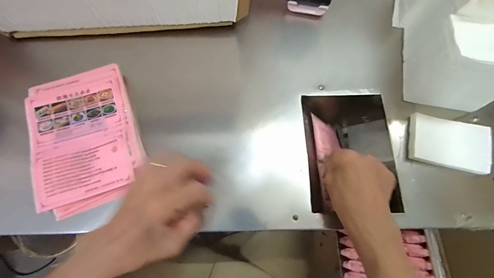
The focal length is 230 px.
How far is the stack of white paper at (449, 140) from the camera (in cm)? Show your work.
Edge pixels: (408, 135), (492, 152)
True span ≈ 12.1 cm
Span in pixels = sqrt((492 - 408)^2 + (152 - 135)^2) = 86 px
Depth = focal length * true span / span in pixels = 230 * 12.1 / 86 = 32.4 cm
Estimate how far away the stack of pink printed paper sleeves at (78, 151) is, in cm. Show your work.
Edge pixels: (60, 79), (98, 206)
True span ≈ 18.1 cm
Span in pixels = sqrt((98 - 60)^2 + (206 - 79)^2) = 133 px
Depth = focal length * true span / span in pixels = 230 * 18.1 / 133 = 31.3 cm
